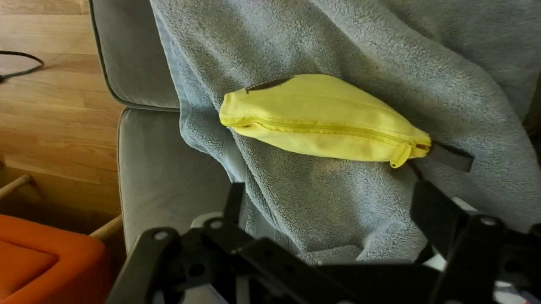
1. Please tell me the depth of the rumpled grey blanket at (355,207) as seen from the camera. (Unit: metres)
Somewhere near 0.340m.
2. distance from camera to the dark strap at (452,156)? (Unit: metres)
I'd estimate 0.258m.
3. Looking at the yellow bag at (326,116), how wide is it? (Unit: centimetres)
About 8.1cm across.
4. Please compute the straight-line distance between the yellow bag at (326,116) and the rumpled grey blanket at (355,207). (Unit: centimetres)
Roughly 11.5cm.
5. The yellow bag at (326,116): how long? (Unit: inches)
Around 7.6in long.
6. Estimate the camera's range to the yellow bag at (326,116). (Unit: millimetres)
287mm or so.
